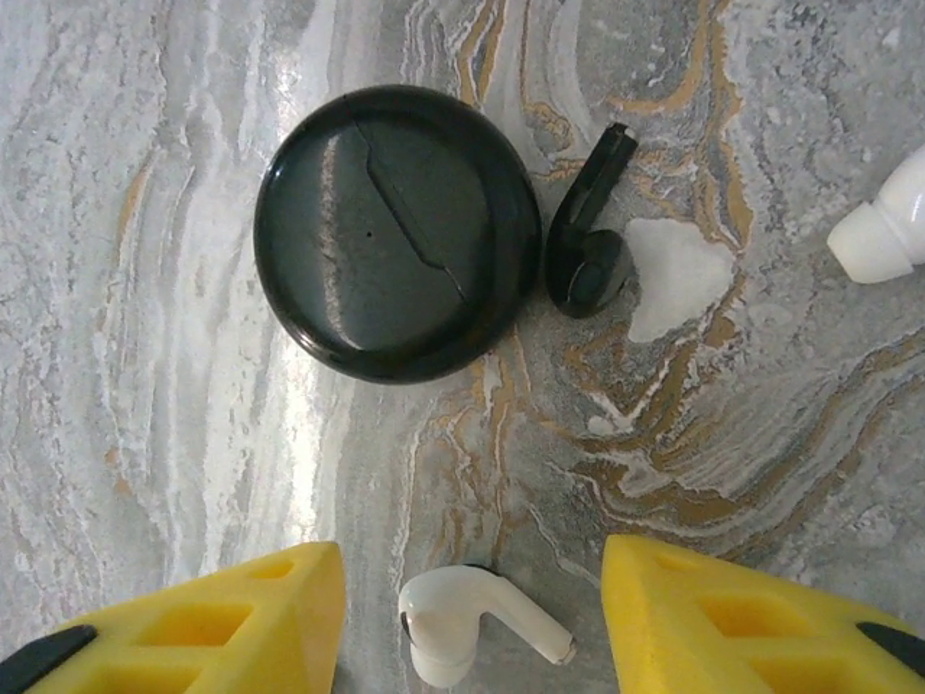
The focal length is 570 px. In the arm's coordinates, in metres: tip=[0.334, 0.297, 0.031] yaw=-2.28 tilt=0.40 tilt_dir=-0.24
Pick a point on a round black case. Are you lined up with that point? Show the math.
Round black case: at (393, 232)
Going straight down, the gripper lands at: (486, 522)
Gap right in the picture ≈ -0.011 m
Gap up in the picture ≈ 0.054 m
Picture right, in the arm's axes = (cos(yaw), sin(yaw)) = (cos(-2.28), sin(-2.28)) = (-0.651, -0.759)
Picture up, in the arm's axes = (-sin(yaw), cos(yaw)) = (0.759, -0.651)
Move = gap right × picture right + gap up × picture up = -0.011 × (-0.651, -0.759) + 0.054 × (0.759, -0.651) = (0.048, -0.027) m
New position = tip + move = (0.334, 0.297) + (0.048, -0.027) = (0.382, 0.270) m
Length of the move = √(0.048² + (-0.027)²) = 0.055 m
Lined up (within 0.02 m)? 0.055 ≥ 0.02, so no
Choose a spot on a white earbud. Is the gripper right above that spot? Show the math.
White earbud: at (470, 636)
Going straight down, the gripper lands at: (486, 522)
Gap right in the picture ≈ -0.002 m
Gap up in the picture ≈ -0.020 m
Picture right, in the arm's axes = (cos(yaw), sin(yaw)) = (cos(-2.28), sin(-2.28)) = (-0.651, -0.759)
Picture up, in the arm's axes = (-sin(yaw), cos(yaw)) = (0.759, -0.651)
Move = gap right × picture right + gap up × picture up = -0.002 × (-0.651, -0.759) + (-0.020) × (0.759, -0.651) = (-0.014, 0.015) m
New position = tip + move = (0.334, 0.297) + (-0.014, 0.015) = (0.320, 0.312) m
Length of the move = √((-0.014)² + 0.015²) = 0.021 m
Lined up (within 0.02 m)? 0.021 ≥ 0.02, so no
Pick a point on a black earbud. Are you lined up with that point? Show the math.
Black earbud: at (586, 240)
Going straight down, the gripper lands at: (486, 522)
Gap right in the picture ≈ 0.019 m
Gap up in the picture ≈ 0.052 m
Picture right, in the arm's axes = (cos(yaw), sin(yaw)) = (cos(-2.28), sin(-2.28)) = (-0.651, -0.759)
Picture up, in the arm's axes = (-sin(yaw), cos(yaw)) = (0.759, -0.651)
Move = gap right × picture right + gap up × picture up = 0.019 × (-0.651, -0.759) + 0.052 × (0.759, -0.651) = (0.027, -0.048) m
New position = tip + move = (0.334, 0.297) + (0.027, -0.048) = (0.361, 0.249) m
Length of the move = √(0.027² + (-0.048)²) = 0.055 m
Lined up (within 0.02 m)? 0.055 ≥ 0.02, so no
